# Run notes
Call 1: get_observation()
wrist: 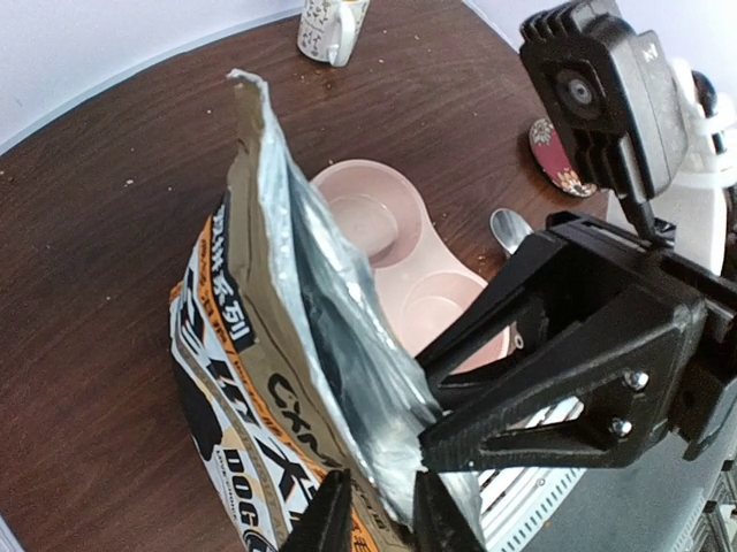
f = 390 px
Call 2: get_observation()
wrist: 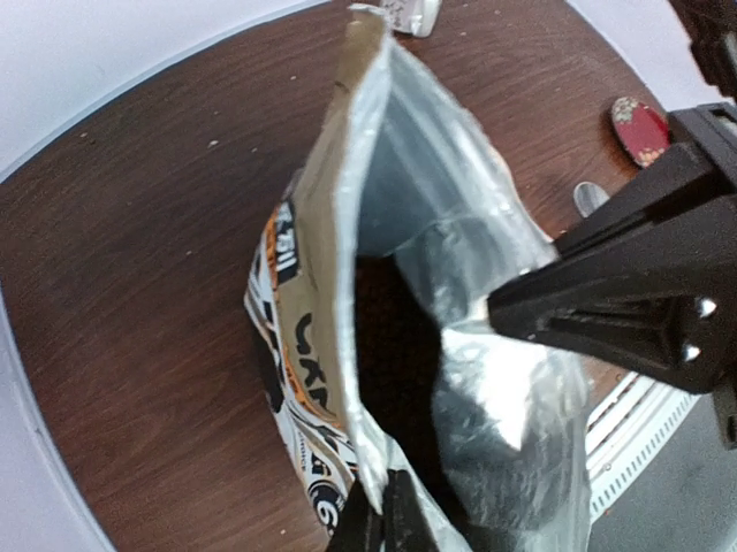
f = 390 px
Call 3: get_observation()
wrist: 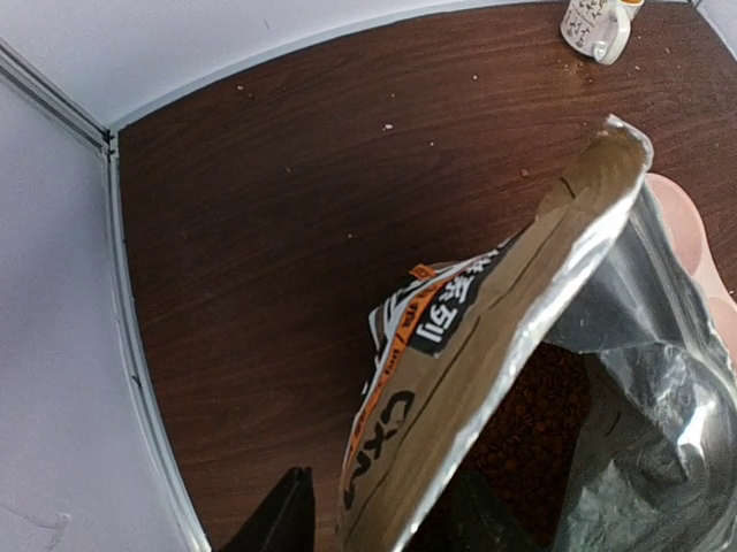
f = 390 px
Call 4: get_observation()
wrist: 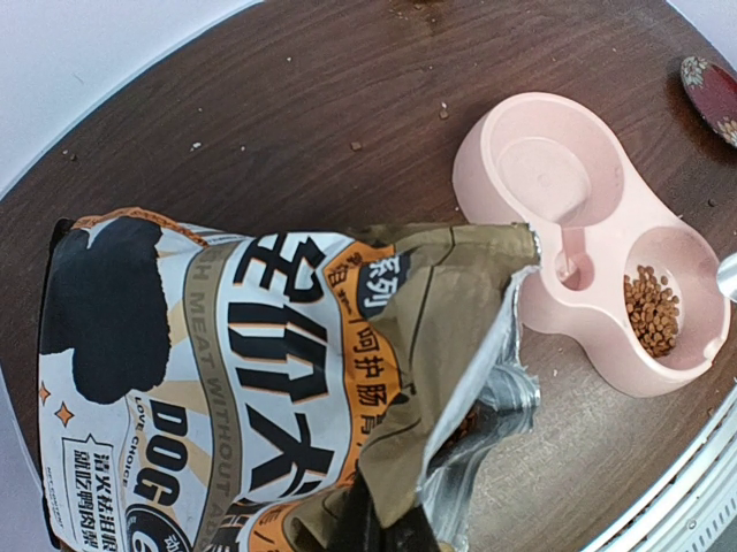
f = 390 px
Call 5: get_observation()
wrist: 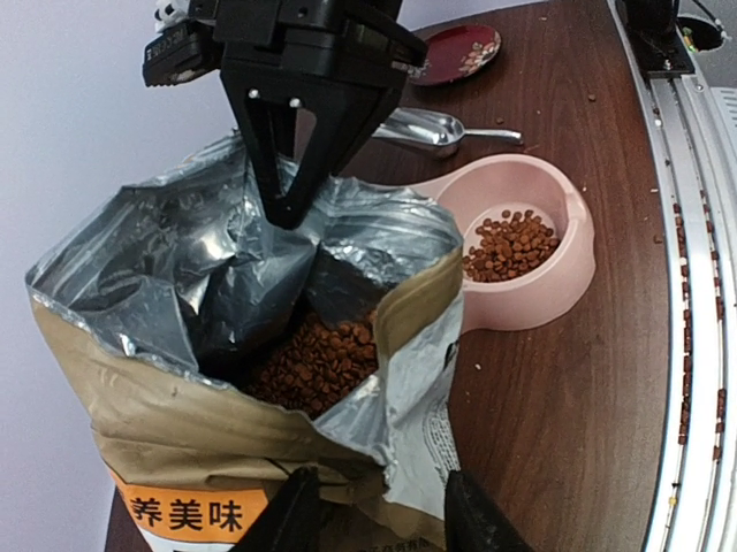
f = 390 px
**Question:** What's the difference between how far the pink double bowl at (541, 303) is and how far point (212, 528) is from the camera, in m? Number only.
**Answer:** 0.196

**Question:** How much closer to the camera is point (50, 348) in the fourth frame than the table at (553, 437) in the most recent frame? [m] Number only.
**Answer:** 0.073

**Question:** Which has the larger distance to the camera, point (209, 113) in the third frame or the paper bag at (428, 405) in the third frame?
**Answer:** point (209, 113) in the third frame

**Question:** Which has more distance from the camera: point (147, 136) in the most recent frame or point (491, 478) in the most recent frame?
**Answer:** point (147, 136) in the most recent frame

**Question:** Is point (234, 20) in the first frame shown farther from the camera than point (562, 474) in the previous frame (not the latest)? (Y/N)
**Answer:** Y

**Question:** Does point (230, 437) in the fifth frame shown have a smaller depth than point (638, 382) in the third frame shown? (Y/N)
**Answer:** Y

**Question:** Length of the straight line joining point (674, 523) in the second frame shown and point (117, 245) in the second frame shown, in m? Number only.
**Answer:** 0.845

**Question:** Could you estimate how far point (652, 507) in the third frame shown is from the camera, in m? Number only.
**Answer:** 0.108

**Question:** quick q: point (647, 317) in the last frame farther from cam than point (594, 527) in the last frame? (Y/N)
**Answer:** Y

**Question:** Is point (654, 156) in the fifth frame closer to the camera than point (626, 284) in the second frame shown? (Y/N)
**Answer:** N

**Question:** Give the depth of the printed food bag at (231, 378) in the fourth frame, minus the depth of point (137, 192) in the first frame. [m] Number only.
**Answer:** -0.238

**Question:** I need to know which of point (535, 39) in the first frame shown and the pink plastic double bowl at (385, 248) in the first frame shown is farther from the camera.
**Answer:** pink plastic double bowl at (385, 248) in the first frame shown

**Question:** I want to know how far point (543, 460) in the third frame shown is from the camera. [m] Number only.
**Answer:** 0.250

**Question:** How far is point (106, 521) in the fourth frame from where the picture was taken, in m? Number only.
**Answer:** 0.160

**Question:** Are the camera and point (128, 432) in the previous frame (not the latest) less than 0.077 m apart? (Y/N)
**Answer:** N

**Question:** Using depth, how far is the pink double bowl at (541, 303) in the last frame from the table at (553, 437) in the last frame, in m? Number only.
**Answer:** 0.103

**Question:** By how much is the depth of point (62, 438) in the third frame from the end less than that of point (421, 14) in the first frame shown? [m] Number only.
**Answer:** 0.337

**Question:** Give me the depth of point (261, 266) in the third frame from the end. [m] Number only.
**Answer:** 0.408

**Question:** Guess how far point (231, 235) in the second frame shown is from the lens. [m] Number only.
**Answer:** 0.403

